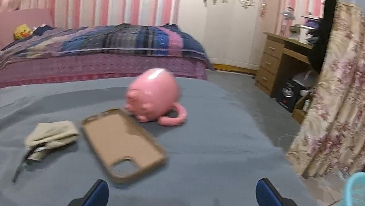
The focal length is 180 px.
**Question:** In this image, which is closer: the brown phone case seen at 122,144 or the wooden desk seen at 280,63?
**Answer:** the brown phone case

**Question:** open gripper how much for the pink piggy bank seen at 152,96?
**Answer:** about 9.4 centimetres

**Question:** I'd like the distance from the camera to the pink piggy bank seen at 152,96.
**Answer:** about 26.5 centimetres

